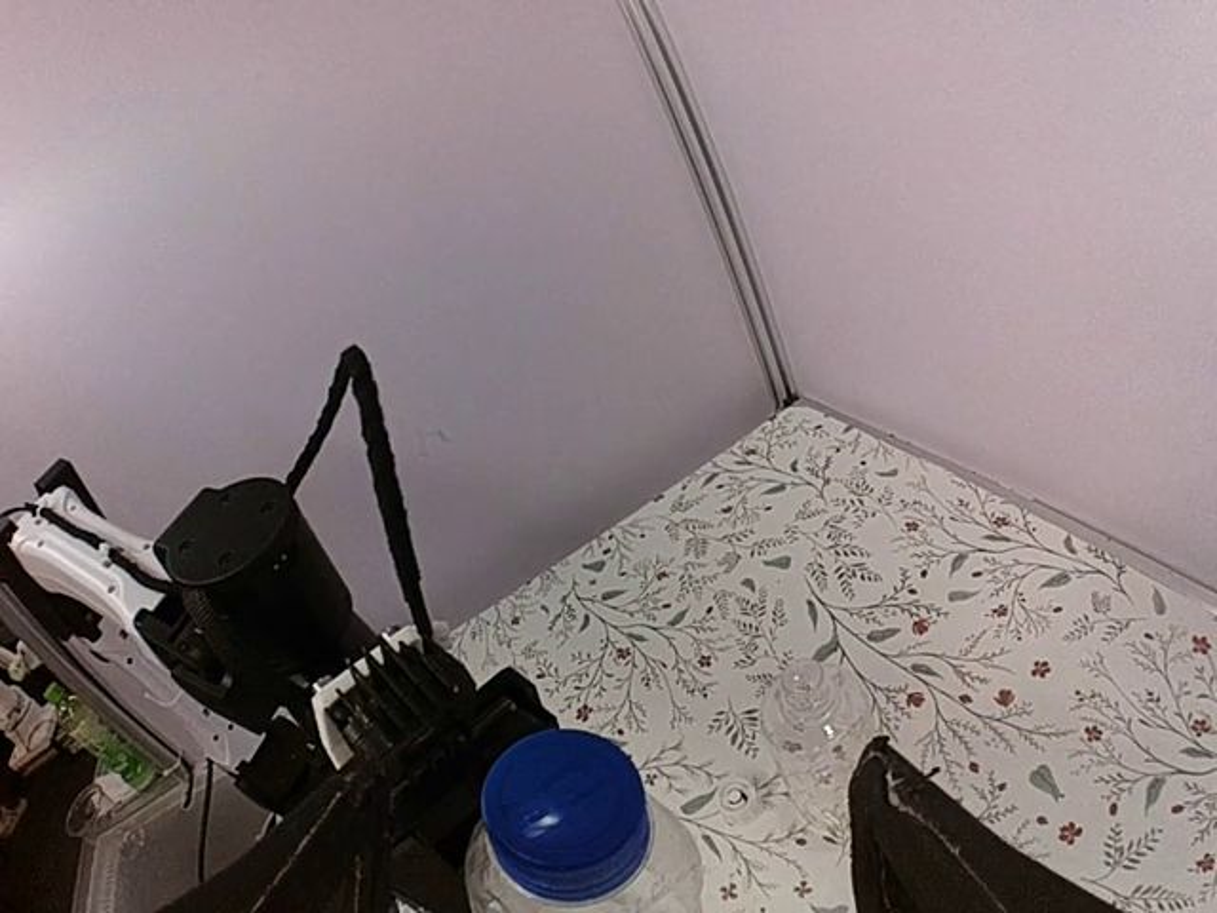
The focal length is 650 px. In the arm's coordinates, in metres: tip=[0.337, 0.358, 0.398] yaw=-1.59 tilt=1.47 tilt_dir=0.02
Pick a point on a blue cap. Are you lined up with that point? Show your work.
Blue cap: at (563, 799)
Where the gripper would land, going straight down: (642, 810)
Error right in the picture ≈ -0.013 m
Error up in the picture ≈ 0.003 m
Picture right, in the arm's axes = (cos(yaw), sin(yaw)) = (cos(-1.59), sin(-1.59)) = (-0.019, -1.000)
Picture up, in the arm's axes = (-sin(yaw), cos(yaw)) = (1.000, -0.019)
Move = error right * picture right + error up * picture up = -0.013 * (-0.019, -1.000) + 0.003 * (1.000, -0.019) = (0.003, 0.013) m
New position = tip + move = (0.337, 0.358) + (0.003, 0.013) = (0.340, 0.371) m
Length of the move = sqrt(0.003^2 + 0.013^2) = 0.013 m
Lined up (within 0.02 m)? 0.013 < 0.02, so yes
